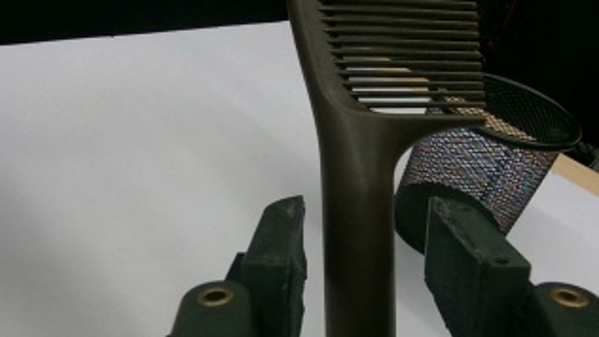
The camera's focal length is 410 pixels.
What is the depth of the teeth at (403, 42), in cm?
9.8
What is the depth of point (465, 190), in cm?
23.5
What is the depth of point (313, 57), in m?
0.091
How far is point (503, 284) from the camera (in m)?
0.072
